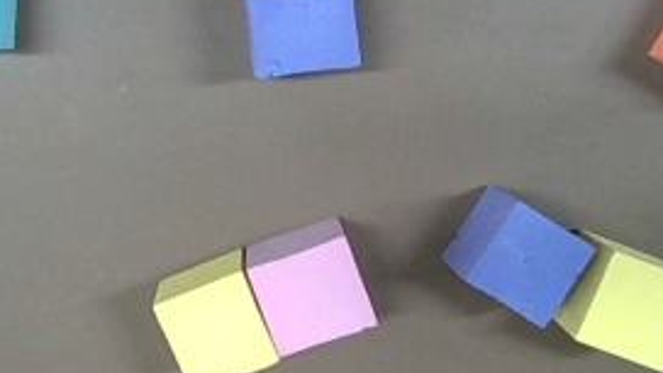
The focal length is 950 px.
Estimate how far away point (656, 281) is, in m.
0.565
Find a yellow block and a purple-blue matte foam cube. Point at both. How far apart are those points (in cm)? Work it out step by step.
Yellow block: pixel (205, 308), depth ~ 57.4 cm
Purple-blue matte foam cube: pixel (510, 249), depth ~ 56.8 cm
Difference in the image plane ~ 18.7 cm
Depth difference = 57.4 - 56.8 = 0.6 cm
Straight-line distance = sqrt(difference in the image plane**2 + depth difference**2) = sqrt(18.7**2 + 0.6**2) = 18.7 cm
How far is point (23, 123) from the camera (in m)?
0.623
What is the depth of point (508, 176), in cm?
62.3
